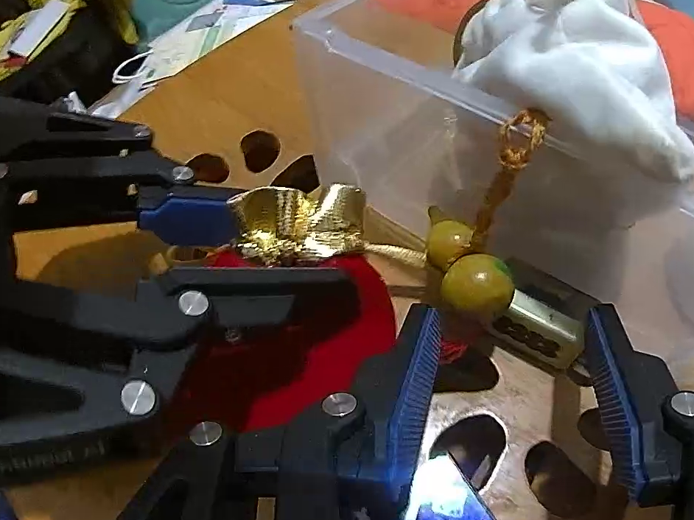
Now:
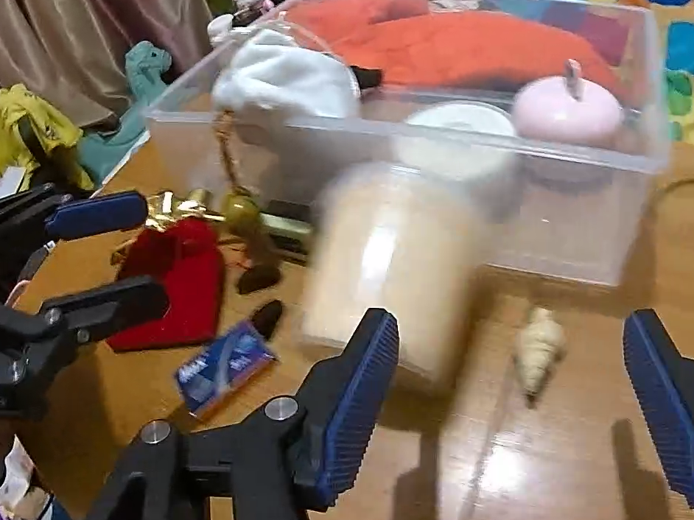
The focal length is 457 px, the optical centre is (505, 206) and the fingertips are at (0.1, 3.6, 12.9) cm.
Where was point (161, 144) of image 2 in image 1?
[319, 88]
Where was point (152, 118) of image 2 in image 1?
[321, 42]
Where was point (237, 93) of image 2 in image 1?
[597, 96]
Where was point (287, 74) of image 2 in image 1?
[648, 85]
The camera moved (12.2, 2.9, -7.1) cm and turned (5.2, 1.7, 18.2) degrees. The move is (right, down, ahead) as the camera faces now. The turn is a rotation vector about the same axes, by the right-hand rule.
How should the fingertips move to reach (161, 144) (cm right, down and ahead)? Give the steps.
In image 1: (319, 88)
Lens distortion: too large to triangulate
Depth ≈ 19.6 cm
Right of the camera ≈ -18.9 cm
Down from the camera ≈ -3.4 cm
From the fingertips = (right, down, depth) - fingertips = (-18.9, -3.4, 19.6) - (0.1, 3.6, 12.9) = (-19.0, -7.0, 6.7) cm
If I closed now, would that point be between the fingertips? no
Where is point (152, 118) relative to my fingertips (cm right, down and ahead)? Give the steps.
In image 1: (321, 42)
Lens distortion: too large to triangulate
Depth ≈ 18.2 cm
Right of the camera ≈ -18.4 cm
Down from the camera ≈ -4.6 cm
From the fingertips = (right, down, depth) - fingertips = (-18.4, -4.6, 18.2) - (0.1, 3.6, 12.9) = (-18.5, -8.2, 5.3) cm
If I closed now, would that point be between the fingertips? no
